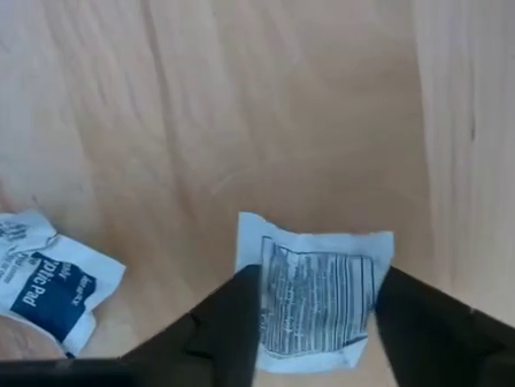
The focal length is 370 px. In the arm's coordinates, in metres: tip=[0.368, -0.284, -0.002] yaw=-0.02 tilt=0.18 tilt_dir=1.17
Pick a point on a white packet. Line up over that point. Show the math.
White packet: at (316, 302)
Where the gripper would land: (313, 275)
Error right in the image ≈ -0.001 m
Error up in the image ≈ -0.002 m
Image right, in the arm's axes = (cos(yaw), sin(yaw)) = (cos(-0.02), sin(-0.02)) = (1.000, -0.020)
Image up, in the arm's axes = (-sin(yaw), cos(yaw)) = (0.020, 1.000)
Move = error right · image right + error up · image up = -0.001 · (1.000, -0.020) + (-0.002) · (0.020, 1.000) = (-0.001, -0.002) m
New position = tip + move = (0.368, -0.284) + (-0.001, -0.002) = (0.367, -0.286) m
Distance to move = √((-0.001)² + (-0.002)²) = 0.002 m
Lined up already (within 0.02 m)? 0.002 < 0.02, so yes
